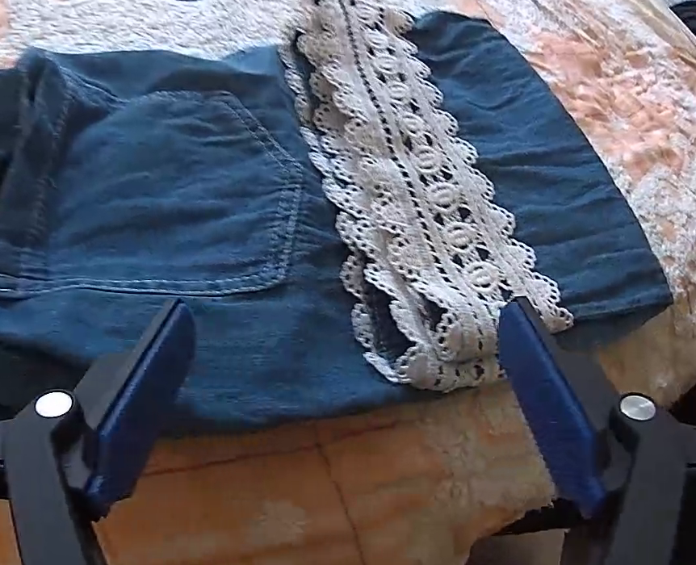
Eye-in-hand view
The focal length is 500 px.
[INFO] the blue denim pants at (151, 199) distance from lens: 16 cm.
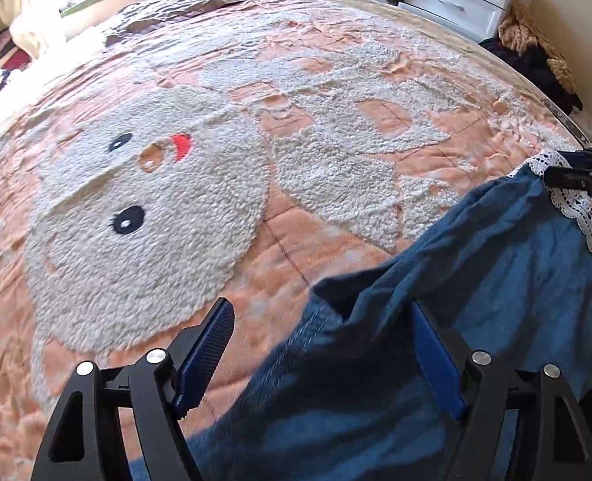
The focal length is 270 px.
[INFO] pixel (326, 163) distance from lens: 19 cm.
